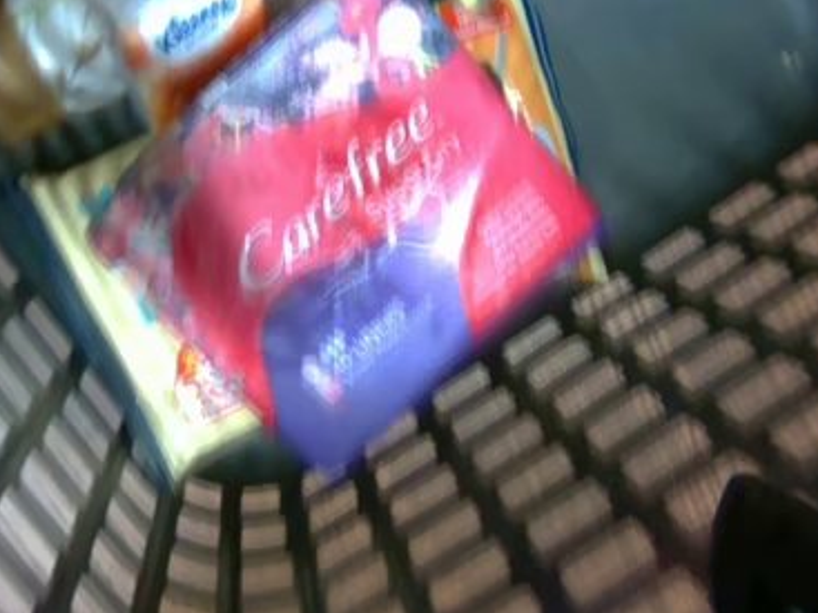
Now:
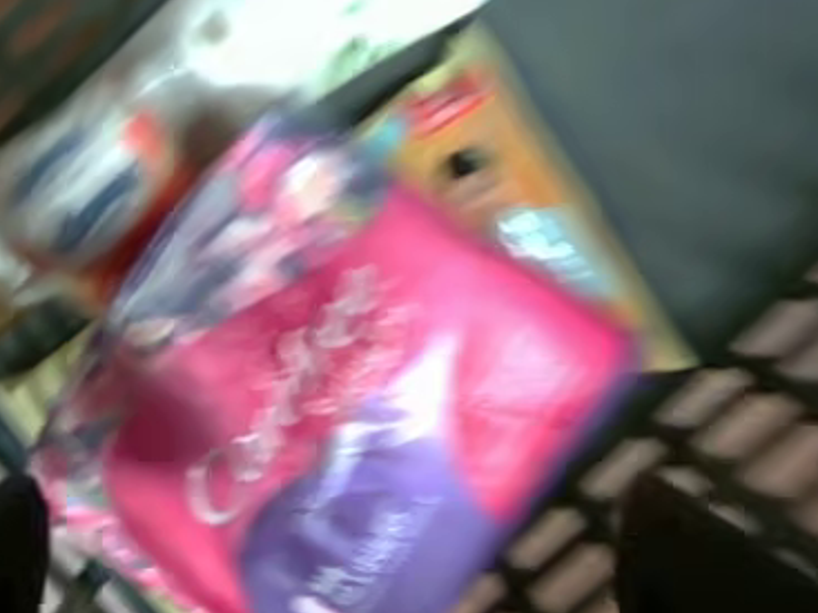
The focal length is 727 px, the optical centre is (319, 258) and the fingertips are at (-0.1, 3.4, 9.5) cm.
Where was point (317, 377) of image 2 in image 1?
[366, 185]
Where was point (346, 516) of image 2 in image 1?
[363, 302]
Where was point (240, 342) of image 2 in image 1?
[311, 141]
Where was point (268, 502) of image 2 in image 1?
[301, 279]
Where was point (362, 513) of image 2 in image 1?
[376, 303]
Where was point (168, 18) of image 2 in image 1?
out of view
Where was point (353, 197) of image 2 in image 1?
[428, 46]
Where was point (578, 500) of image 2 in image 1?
[498, 358]
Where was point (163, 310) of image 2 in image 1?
[252, 102]
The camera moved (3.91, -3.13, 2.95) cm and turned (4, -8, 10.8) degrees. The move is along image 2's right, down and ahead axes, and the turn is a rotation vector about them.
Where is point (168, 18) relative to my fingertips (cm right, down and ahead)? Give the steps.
In image 1: out of view, so can't triangulate
Depth by eye ≈ 22.7 cm
Right of the camera = (x - centre x) * depth / focal length = (168 - 319) * 22.7 / 727 = -4.7 cm
Down from the camera = (y - centre y) * depth / focal length = (18 - 258) * 22.7 / 727 = -7.5 cm
Offset = (right, down, depth) - fingertips = (-4.7, -7.5, 22.7) - (-0.1, 3.4, 9.5) = (-4.6, -10.9, 13.2) cm
Between the fingers? no
